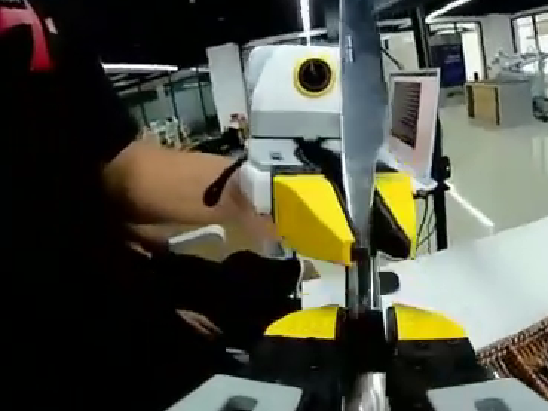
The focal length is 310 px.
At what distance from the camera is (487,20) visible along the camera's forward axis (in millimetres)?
4393

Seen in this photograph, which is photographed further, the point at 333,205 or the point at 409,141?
the point at 409,141

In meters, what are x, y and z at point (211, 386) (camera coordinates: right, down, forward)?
(-0.018, 0.044, 0.066)

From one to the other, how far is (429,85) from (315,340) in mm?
628

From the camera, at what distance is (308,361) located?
76mm

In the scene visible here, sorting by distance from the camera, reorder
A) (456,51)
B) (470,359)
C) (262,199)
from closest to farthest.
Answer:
(470,359) < (262,199) < (456,51)

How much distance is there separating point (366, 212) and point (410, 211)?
0.018 metres

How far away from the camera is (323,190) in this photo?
11.2 centimetres

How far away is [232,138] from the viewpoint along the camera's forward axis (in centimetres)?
243.0

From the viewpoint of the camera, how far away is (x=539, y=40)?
12.698 ft

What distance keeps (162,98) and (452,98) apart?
6172mm

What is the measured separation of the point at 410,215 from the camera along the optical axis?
3.86 inches

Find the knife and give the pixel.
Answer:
[360, 103]

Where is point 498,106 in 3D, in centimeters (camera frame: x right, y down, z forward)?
(350.8, -155.9, 385.4)

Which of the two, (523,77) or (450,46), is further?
(450,46)

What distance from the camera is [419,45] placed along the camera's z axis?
0.634 meters

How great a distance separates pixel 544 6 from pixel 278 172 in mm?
7208

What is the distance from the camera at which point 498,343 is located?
1.015 feet
